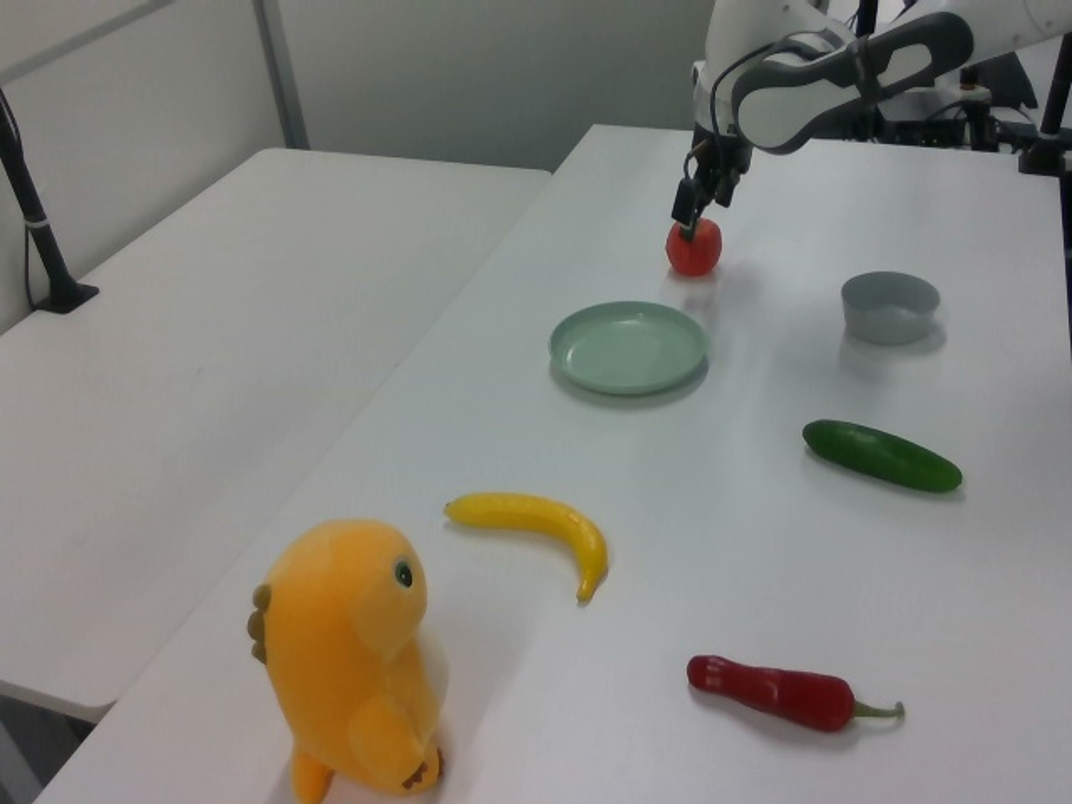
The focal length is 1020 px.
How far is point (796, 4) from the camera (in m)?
1.125
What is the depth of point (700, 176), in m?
1.306
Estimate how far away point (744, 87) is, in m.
1.101
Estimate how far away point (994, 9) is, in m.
0.953
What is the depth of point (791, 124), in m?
1.085
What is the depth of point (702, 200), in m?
1.331
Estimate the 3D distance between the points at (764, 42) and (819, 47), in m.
0.067
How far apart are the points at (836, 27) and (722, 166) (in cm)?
21.8
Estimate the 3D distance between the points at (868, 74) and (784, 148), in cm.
12.4
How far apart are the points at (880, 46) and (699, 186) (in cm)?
32.6
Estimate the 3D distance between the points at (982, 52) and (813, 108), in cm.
16.6
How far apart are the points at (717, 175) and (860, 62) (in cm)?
31.9
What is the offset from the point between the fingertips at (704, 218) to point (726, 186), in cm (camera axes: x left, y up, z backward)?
-3.0, 4.4, 0.1
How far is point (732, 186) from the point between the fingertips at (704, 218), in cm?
5.7
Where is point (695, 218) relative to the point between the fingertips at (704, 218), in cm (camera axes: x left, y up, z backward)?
2.2, -1.2, 6.5
